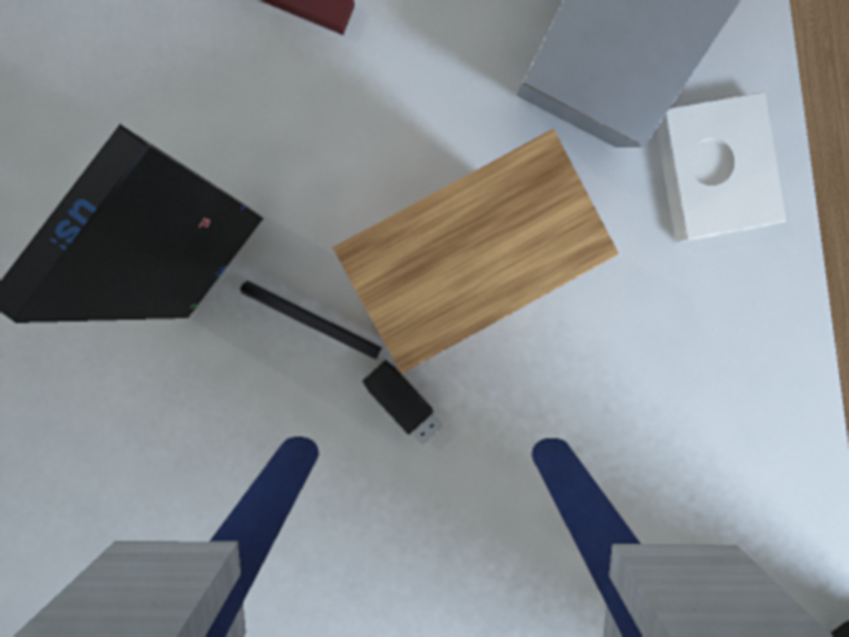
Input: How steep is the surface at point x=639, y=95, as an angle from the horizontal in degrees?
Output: 25
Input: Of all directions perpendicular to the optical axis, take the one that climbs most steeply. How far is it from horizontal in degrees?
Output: 2
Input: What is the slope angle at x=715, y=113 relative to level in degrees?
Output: 0
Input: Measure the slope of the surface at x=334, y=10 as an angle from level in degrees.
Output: 0
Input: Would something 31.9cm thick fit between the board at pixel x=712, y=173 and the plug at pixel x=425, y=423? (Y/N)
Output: N
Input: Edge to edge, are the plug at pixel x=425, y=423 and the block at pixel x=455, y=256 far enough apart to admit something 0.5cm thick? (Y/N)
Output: Y
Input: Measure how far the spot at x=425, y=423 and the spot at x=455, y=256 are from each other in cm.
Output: 9.9
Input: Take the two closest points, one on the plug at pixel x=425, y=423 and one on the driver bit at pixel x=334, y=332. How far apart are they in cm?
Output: 0.3
